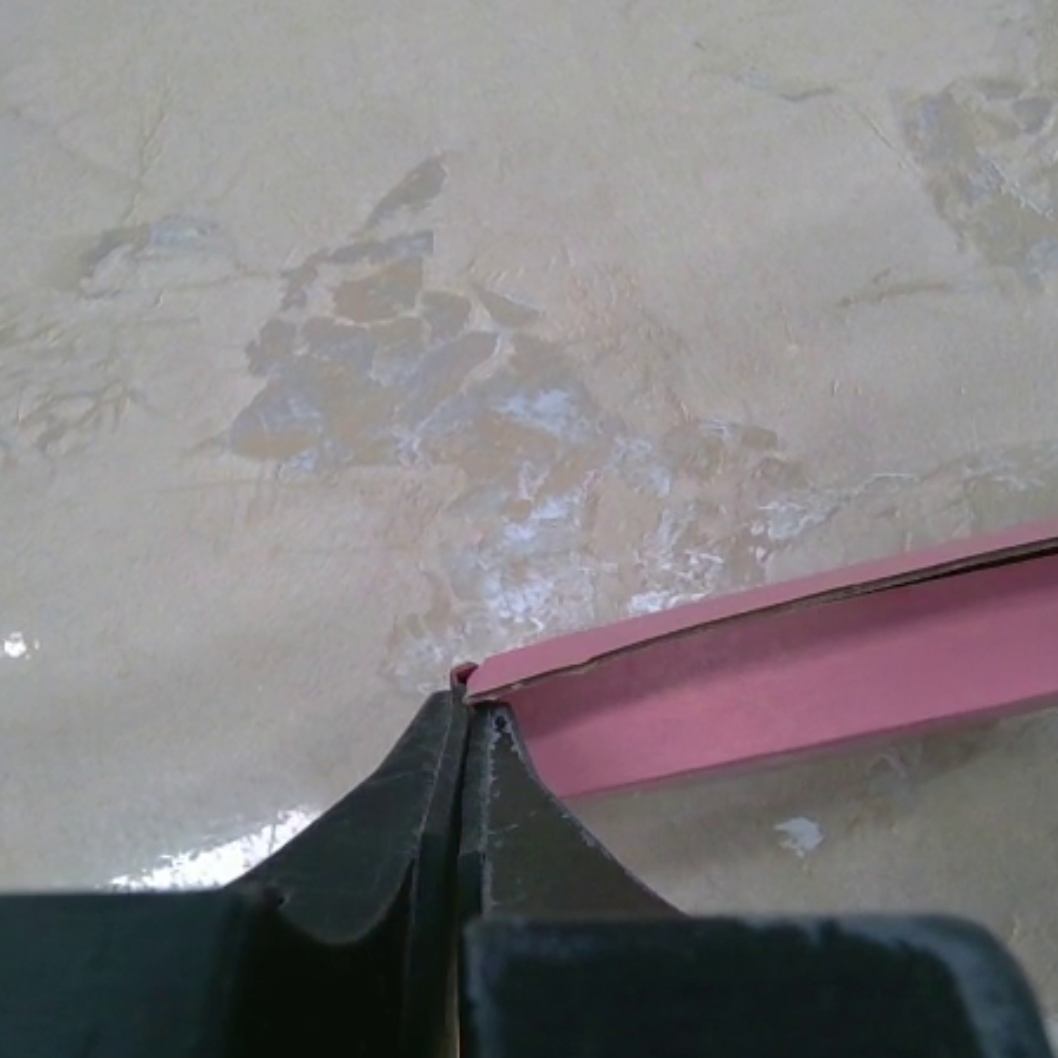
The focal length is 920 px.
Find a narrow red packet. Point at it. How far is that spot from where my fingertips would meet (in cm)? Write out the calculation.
Where the fingertips would meet: at (473, 725), depth ≈ 14.8 cm
Narrow red packet: at (1023, 618), depth ≈ 14.8 cm
Forward = object depth - fingertip depth = 14.8 - 14.8 = 0.0 cm
Right of the fingertips ≈ 8.9 cm
Down from the fingertips ≈ -1.7 cm
Total distance = sqrt(forward^2 + right^2 + down^2) = sqrt(0.0^2 + 8.9^2 + (-1.7)^2) = 9.1 cm
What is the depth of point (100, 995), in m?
0.031
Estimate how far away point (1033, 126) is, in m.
0.289
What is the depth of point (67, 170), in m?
0.299
